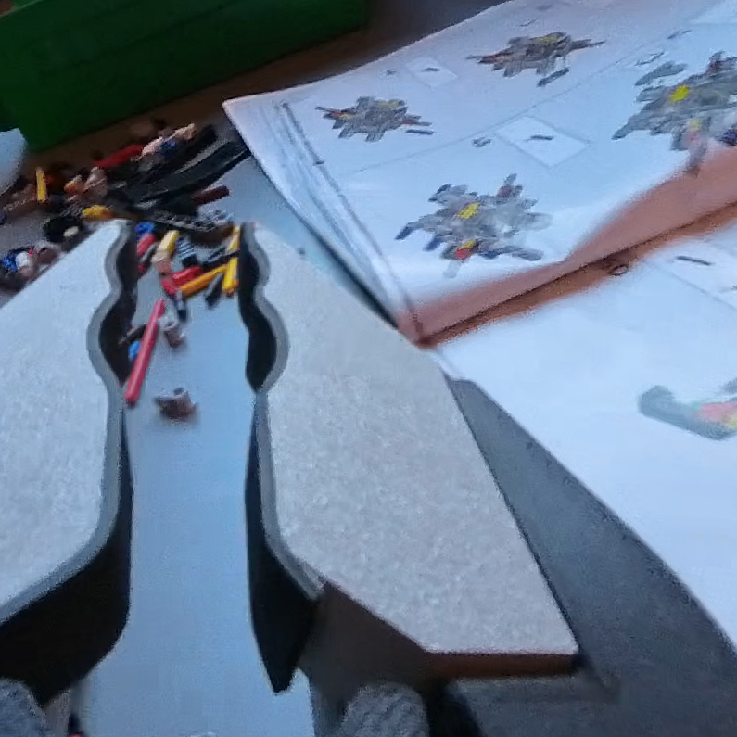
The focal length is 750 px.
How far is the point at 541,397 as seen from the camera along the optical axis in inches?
9.10

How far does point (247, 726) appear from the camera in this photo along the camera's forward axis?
0.180 meters

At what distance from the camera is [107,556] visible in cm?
7.0

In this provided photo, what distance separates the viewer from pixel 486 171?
0.319 metres

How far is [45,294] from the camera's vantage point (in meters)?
0.102

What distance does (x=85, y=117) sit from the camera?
0.505 metres
